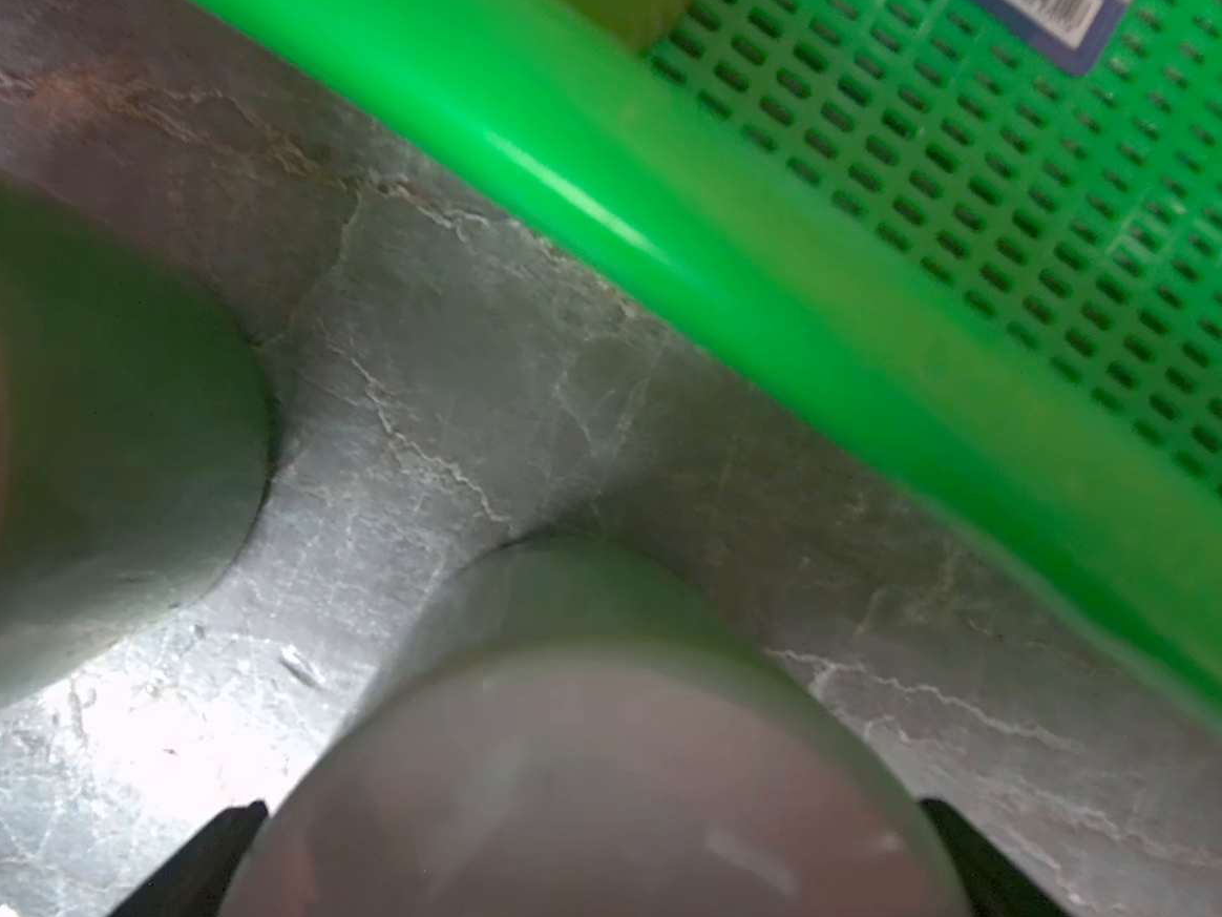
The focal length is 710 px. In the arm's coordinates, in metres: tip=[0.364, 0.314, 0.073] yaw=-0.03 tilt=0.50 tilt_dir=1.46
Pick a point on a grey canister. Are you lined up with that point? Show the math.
Grey canister: at (589, 865)
Where the gripper would land: (574, 848)
Offset right in the picture ≈ 0.001 m
Offset up in the picture ≈ 0.014 m (measured parallel to the ground, though from here the point appears below the landing spot)
Picture right, in the arm's axes = (cos(yaw), sin(yaw)) = (cos(-0.03), sin(-0.03)) = (1.000, -0.030)
Picture up, in the arm's axes = (-sin(yaw), cos(yaw)) = (0.030, 1.000)
Move = offset right × picture right + offset up × picture up = 0.001 × (1.000, -0.030) + 0.014 × (0.030, 1.000) = (0.001, 0.014) m
New position = tip + move = (0.364, 0.314) + (0.001, 0.014) = (0.365, 0.328) m
Length of the move = √(0.001² + 0.014²) = 0.014 m
Lined up (within 0.02 m)? 0.014 < 0.02, so yes
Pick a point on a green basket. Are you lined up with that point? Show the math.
Green basket: at (668, 189)
Where the gripper would land: (574, 848)
Offset right in the picture ≈ 0.005 m
Offset up in the picture ≈ 0.066 m
Picture right, in the arm's axes = (cos(yaw), sin(yaw)) = (cos(-0.03), sin(-0.03)) = (1.000, -0.030)
Picture up, in the arm's axes = (-sin(yaw), cos(yaw)) = (0.030, 1.000)
Move = offset right × picture right + offset up × picture up = 0.005 × (1.000, -0.030) + 0.066 × (0.030, 1.000) = (0.007, 0.066) m
New position = tip + move = (0.364, 0.314) + (0.007, 0.066) = (0.371, 0.380) m
Length of the move = √(0.007² + 0.066²) = 0.066 m
Lined up (within 0.02 m)? 0.066 ≥ 0.02, so no
